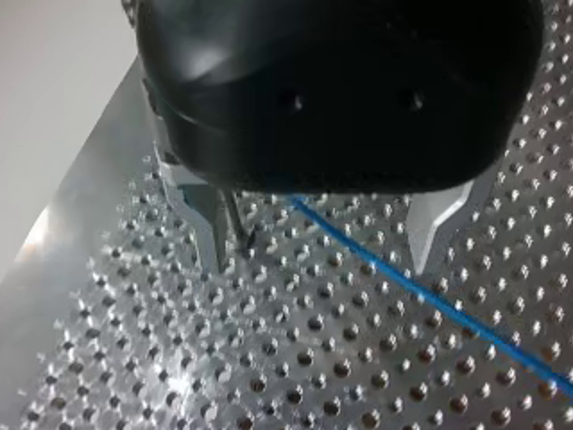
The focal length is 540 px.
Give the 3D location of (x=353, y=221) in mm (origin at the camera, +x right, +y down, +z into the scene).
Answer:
(40, 4, 322)

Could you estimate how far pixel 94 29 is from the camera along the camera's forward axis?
58.72 inches

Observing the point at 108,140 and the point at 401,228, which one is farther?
the point at 108,140

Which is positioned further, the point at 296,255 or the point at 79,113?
the point at 79,113

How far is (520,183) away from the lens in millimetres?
330

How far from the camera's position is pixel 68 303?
0.310 meters

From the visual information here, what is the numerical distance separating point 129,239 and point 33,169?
1.037 meters

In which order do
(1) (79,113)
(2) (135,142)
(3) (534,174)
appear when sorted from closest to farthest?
1. (3) (534,174)
2. (2) (135,142)
3. (1) (79,113)

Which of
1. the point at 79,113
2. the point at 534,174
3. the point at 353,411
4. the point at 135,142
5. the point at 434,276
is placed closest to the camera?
the point at 353,411

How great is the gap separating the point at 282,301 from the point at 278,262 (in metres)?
0.024

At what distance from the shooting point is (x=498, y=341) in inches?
11.08

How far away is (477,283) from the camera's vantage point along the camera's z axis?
30.0cm

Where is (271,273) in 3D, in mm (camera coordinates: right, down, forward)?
(-9, 33, 309)

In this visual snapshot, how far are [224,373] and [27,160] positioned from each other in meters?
1.142

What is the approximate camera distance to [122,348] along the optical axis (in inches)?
11.58

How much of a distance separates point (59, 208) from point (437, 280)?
0.769 feet

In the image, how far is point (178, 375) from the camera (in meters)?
0.284

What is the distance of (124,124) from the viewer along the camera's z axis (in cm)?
38.0

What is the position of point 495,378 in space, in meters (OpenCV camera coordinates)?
(0.105, 0.082, 0.273)

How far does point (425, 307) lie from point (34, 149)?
1.196 metres

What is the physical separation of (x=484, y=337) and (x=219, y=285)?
145 mm

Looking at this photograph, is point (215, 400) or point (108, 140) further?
point (108, 140)

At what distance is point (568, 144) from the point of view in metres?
0.344
